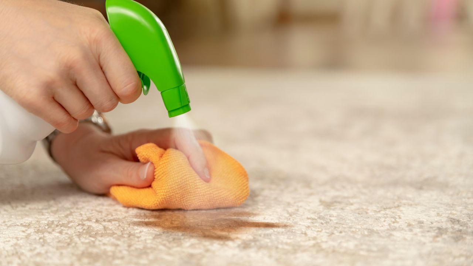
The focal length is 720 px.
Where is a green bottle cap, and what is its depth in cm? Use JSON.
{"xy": [176, 101], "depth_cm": 73.9}
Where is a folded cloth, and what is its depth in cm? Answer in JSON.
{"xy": [187, 181], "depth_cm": 77.0}
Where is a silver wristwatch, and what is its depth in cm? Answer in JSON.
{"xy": [92, 119], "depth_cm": 90.7}
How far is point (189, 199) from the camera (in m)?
0.77
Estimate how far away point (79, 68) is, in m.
0.72
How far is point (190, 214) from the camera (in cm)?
77.3
